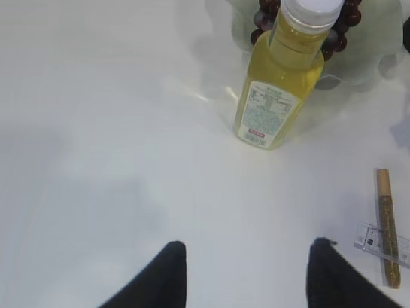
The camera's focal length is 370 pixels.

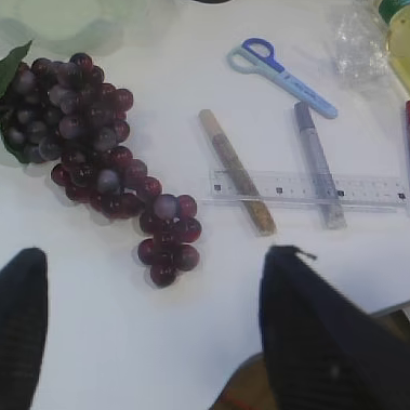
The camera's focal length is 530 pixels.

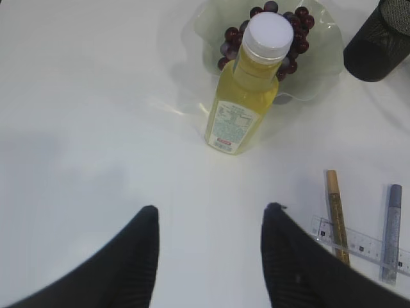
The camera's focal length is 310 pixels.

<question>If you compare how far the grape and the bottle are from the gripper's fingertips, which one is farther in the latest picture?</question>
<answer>grape</answer>
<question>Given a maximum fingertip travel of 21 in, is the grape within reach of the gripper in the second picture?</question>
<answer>yes</answer>
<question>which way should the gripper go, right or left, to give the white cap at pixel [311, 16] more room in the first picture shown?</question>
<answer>left</answer>
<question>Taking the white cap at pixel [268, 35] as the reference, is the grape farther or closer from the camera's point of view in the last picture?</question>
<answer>farther</answer>
